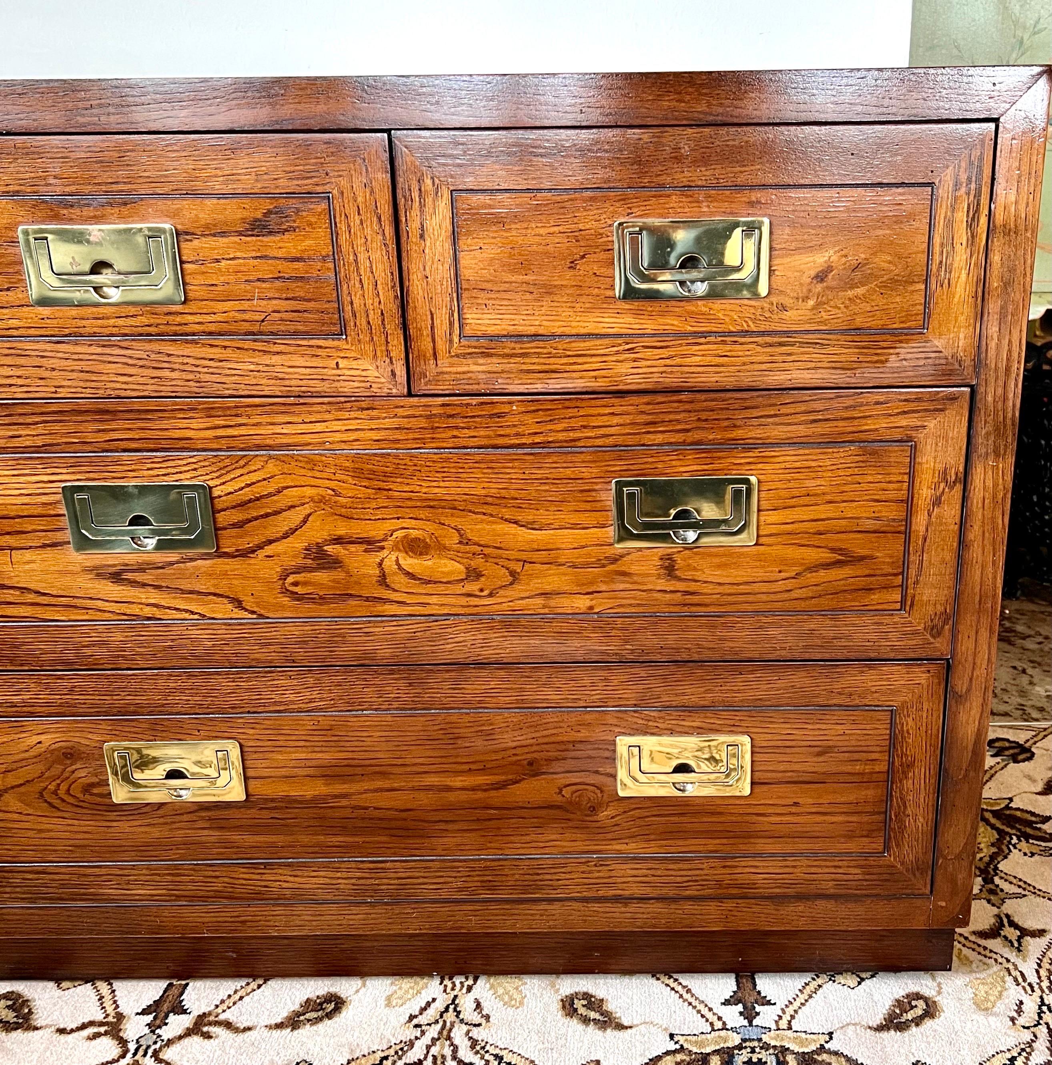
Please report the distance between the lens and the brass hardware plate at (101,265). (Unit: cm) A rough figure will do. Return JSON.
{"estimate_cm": 97}
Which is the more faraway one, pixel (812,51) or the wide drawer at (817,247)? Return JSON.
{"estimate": "pixel (812,51)"}
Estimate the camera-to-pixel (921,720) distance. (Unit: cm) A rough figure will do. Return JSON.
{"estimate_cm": 106}
